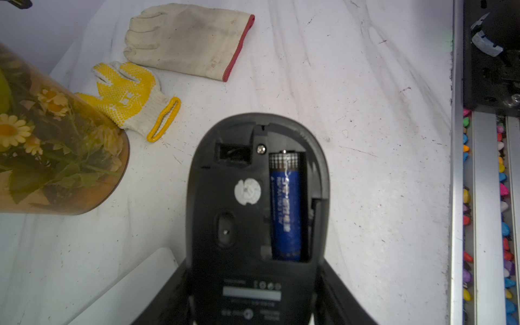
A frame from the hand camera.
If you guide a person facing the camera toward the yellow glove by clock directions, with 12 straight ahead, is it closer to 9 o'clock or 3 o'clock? 3 o'clock.
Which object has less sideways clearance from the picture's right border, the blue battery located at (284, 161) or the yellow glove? The blue battery.
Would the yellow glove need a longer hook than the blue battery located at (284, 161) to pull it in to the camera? Yes.
